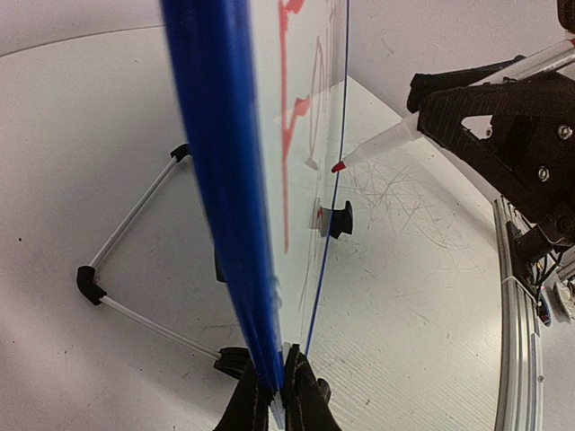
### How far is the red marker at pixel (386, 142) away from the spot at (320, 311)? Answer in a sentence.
The segment joining the red marker at pixel (386, 142) and the spot at (320, 311) has a length of 154 mm.

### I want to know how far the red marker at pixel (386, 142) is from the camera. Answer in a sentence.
Measured from the camera, the red marker at pixel (386, 142) is 121 mm away.

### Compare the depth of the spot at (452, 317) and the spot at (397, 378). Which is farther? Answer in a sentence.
Of the spot at (452, 317) and the spot at (397, 378), the more distant from the viewpoint is the spot at (452, 317).

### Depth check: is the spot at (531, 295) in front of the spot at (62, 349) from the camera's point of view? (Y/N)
N

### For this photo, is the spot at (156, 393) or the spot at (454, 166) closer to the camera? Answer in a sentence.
Between the spot at (156, 393) and the spot at (454, 166), the one that comes first in depth is the spot at (156, 393).

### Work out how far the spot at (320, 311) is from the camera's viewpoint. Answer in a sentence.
The spot at (320, 311) appears at a camera distance of 231 mm.

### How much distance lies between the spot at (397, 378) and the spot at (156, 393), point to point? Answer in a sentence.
The Euclidean distance from the spot at (397, 378) to the spot at (156, 393) measures 187 mm.

